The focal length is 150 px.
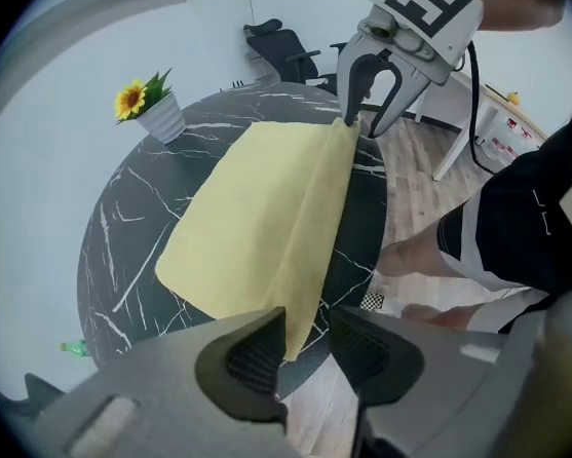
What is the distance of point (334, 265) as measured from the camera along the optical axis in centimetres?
12.2

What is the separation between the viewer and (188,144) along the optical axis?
10.78 inches

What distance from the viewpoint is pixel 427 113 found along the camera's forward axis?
102.0 cm

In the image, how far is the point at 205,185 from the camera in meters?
0.201

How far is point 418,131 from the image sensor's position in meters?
1.072

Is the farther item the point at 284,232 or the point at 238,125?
the point at 238,125

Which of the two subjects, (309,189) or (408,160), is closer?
(309,189)

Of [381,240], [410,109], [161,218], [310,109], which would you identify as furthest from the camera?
[410,109]

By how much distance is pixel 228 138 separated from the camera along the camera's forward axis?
0.243m

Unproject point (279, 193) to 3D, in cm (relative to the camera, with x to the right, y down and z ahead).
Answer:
(-0.7, -3.9, 16.7)

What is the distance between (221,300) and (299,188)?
0.136 meters

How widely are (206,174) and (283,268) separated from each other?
0.595 feet

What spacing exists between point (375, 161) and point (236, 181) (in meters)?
0.173

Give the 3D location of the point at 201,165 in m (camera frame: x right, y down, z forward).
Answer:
(-0.134, -0.099, 0.224)

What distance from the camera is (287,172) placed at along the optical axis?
179 mm

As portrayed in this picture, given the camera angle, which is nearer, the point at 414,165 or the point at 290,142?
the point at 290,142

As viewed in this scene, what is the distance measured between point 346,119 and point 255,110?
20.5 centimetres

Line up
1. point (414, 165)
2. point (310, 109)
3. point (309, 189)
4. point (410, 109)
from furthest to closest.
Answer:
1. point (410, 109)
2. point (414, 165)
3. point (310, 109)
4. point (309, 189)

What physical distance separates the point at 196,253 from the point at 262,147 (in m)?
0.164

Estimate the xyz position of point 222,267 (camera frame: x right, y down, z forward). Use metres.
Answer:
(-0.063, 0.037, 0.146)

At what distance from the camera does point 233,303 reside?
0.422ft

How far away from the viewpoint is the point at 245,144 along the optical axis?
222 millimetres

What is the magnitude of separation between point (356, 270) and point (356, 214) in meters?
0.054
